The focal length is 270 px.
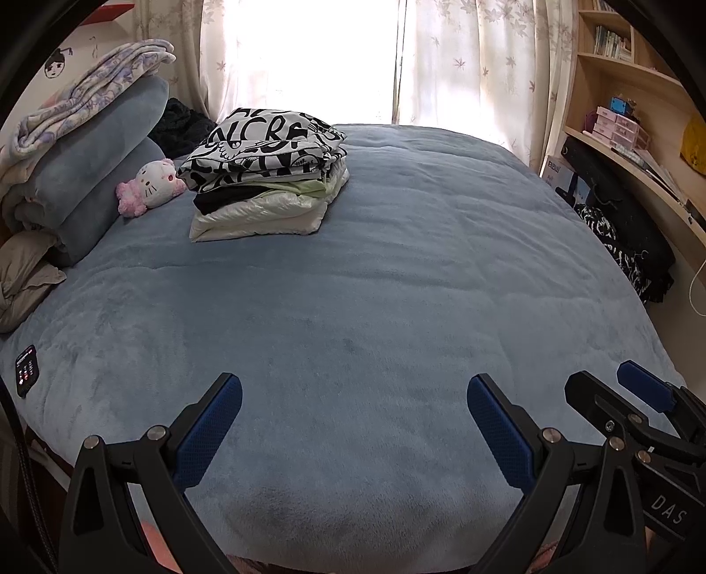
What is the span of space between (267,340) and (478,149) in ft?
3.765

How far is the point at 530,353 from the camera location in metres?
0.327

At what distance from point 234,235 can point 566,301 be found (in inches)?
25.96

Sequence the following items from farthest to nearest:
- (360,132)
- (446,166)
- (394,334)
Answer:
(360,132) → (446,166) → (394,334)

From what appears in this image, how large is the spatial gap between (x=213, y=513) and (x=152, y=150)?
1112mm

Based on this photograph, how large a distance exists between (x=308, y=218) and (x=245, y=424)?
1.216 feet

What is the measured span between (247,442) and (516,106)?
1597 millimetres

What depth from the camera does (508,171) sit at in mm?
812

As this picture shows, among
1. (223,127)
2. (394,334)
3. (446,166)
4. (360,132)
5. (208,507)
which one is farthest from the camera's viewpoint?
(360,132)

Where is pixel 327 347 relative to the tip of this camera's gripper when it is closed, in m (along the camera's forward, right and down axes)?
(0.205, -0.030, 0.025)

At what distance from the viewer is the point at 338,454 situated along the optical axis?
0.242 metres

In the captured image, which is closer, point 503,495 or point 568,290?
point 503,495

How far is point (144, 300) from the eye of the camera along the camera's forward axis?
0.377m

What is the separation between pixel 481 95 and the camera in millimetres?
967

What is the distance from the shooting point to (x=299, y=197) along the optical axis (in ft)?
1.516

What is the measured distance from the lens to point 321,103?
1127 millimetres

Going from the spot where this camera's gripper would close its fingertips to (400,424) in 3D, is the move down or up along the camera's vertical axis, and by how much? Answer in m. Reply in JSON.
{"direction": "down", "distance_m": 0.098}

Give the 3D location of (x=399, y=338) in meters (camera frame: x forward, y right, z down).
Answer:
(0.345, 0.061, 0.050)

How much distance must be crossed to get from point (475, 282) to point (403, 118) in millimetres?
1175

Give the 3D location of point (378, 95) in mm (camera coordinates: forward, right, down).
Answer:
(1078, 134, -1022)

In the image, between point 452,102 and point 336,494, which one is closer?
point 336,494

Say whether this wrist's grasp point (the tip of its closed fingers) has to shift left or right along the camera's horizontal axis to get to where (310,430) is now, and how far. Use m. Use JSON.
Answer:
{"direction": "left", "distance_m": 0.043}

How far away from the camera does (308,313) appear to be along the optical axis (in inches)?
14.60

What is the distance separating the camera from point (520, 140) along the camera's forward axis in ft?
3.405

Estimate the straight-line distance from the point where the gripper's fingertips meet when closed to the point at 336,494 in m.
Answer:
0.174

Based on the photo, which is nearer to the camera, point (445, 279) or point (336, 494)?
point (336, 494)

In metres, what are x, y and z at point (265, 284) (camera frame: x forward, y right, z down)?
(0.409, -0.135, -0.024)
